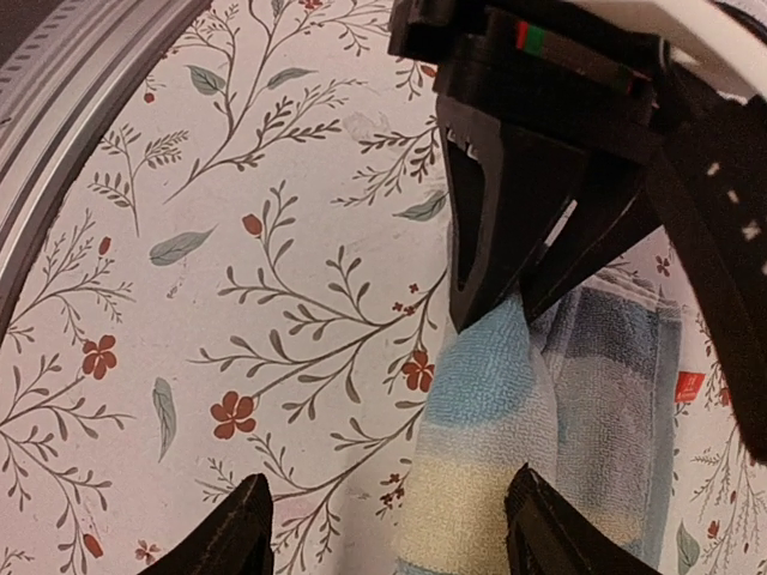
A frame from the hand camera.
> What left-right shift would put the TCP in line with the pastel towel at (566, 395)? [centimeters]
Roughly 7 centimeters to the right.
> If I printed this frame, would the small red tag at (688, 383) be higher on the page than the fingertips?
Yes.
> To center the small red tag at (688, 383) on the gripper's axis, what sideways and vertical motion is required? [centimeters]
The gripper should go 16 centimeters to the right and 3 centimeters down.
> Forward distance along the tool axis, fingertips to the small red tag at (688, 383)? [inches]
Roughly 3 inches.
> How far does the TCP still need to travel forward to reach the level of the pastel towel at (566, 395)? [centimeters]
Estimated 5 centimeters.
